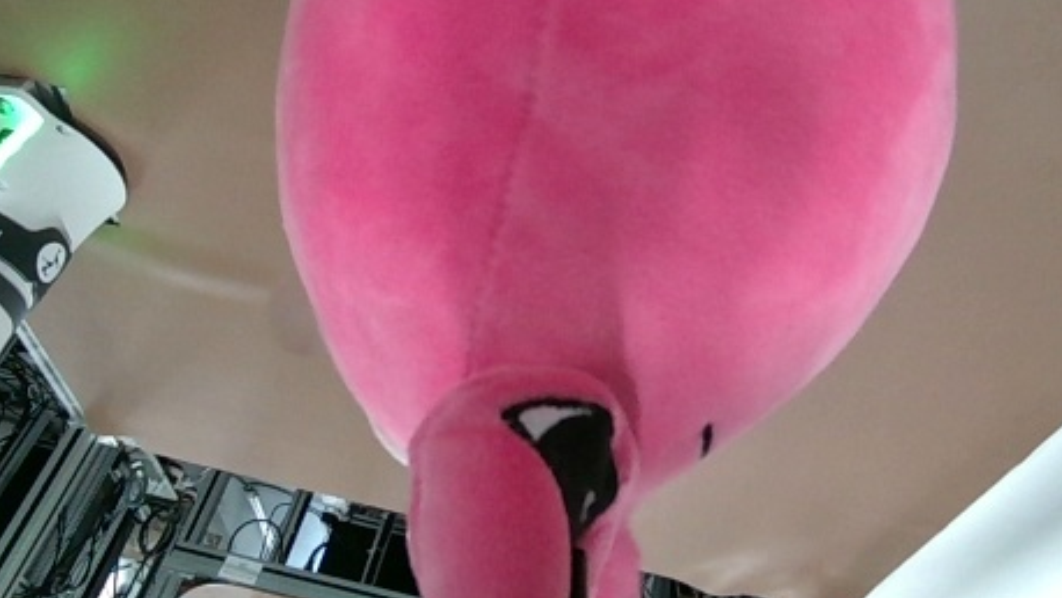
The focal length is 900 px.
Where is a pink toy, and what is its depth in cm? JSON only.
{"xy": [617, 79], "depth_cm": 15.4}
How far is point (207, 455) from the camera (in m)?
1.397
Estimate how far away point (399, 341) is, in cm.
15.1
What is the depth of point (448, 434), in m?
0.132
